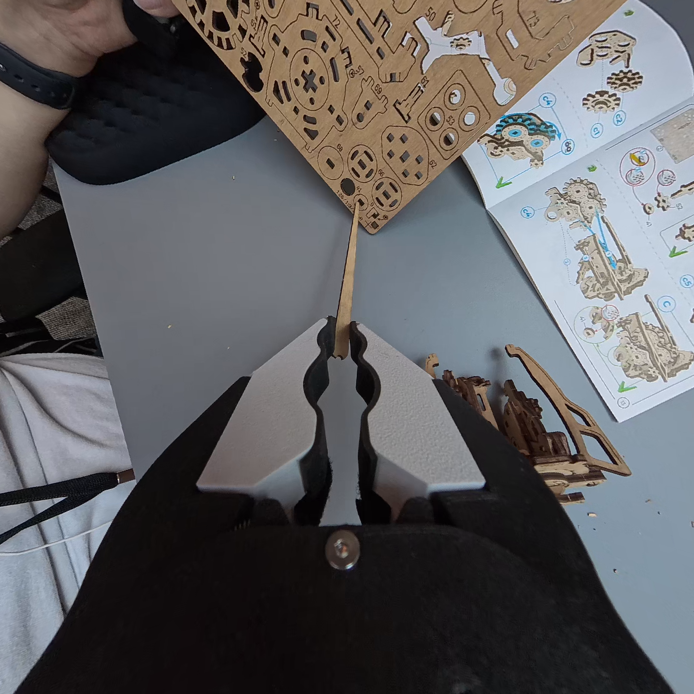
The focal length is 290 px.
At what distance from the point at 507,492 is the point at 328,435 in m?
0.140

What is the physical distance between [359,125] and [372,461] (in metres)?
0.167

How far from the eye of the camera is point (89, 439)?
8.87 inches

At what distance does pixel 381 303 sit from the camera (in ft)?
0.637

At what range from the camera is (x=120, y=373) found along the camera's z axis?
0.211m

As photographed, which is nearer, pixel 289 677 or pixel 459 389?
pixel 289 677

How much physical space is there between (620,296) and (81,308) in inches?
56.66

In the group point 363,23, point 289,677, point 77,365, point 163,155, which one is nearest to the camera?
point 289,677

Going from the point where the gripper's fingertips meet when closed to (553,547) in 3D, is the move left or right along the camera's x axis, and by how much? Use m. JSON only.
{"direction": "right", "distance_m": 0.040}

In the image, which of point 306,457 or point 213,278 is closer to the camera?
point 306,457

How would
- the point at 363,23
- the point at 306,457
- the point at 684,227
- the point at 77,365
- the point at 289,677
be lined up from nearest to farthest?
the point at 289,677 → the point at 306,457 → the point at 363,23 → the point at 684,227 → the point at 77,365

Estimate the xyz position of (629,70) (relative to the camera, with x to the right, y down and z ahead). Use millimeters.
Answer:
(172, -169, 178)

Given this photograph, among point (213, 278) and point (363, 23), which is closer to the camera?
point (363, 23)

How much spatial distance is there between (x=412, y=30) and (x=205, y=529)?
18.9 centimetres

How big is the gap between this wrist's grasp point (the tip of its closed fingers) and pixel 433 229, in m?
0.097

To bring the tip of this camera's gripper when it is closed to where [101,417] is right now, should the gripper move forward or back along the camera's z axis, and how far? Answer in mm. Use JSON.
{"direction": "forward", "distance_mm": 84}

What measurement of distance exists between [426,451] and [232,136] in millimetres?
250

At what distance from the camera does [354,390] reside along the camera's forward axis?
193 mm

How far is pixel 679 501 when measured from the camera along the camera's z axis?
0.551 ft

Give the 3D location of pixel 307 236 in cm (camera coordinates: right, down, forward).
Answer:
(-2.7, -7.7, 20.3)

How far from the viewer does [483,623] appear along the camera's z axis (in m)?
0.042

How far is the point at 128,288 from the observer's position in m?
0.214

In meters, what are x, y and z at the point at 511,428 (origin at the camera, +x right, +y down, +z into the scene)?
(0.091, 0.045, 0.161)

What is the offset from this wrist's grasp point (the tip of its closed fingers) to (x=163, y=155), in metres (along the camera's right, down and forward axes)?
(-0.131, -0.125, 0.057)

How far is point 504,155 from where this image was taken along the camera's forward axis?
184 millimetres

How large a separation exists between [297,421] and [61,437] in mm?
248

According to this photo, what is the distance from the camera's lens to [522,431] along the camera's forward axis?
0.496ft
